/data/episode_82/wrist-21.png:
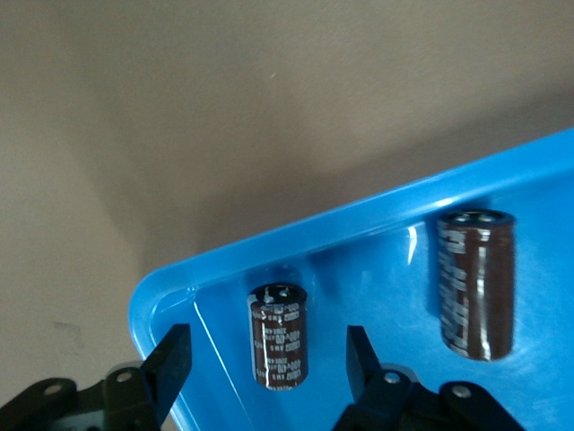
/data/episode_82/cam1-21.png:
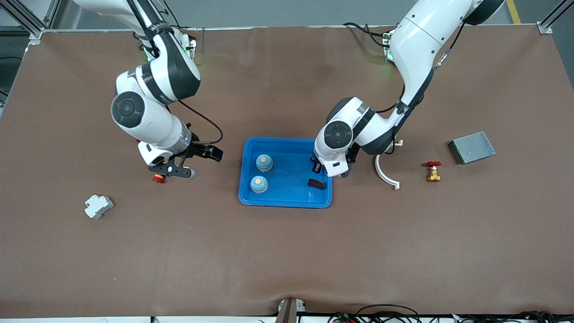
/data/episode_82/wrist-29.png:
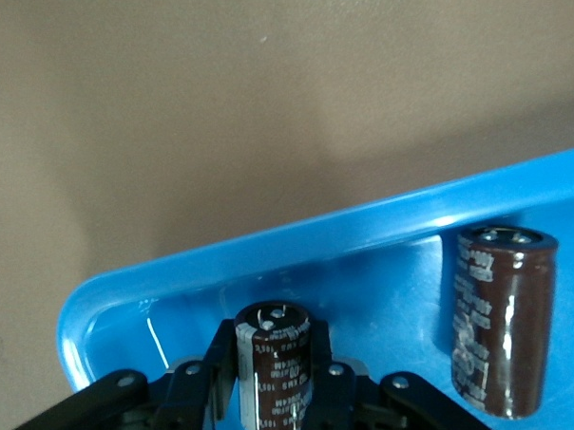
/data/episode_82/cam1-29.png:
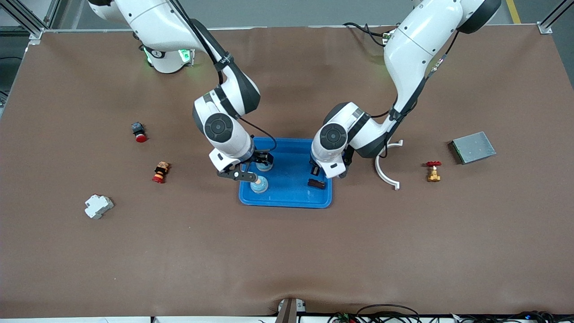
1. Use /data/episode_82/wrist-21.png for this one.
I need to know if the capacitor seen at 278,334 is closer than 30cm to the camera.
Yes.
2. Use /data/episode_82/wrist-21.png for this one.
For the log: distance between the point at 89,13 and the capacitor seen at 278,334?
~18.5cm.
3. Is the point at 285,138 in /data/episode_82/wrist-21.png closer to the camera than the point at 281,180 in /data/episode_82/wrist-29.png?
No.
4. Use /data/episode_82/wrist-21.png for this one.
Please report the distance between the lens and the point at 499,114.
~15.1cm.
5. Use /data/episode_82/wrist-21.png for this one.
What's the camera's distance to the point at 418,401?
~10.6cm.
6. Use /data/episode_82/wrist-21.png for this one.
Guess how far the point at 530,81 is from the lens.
~14.6cm.
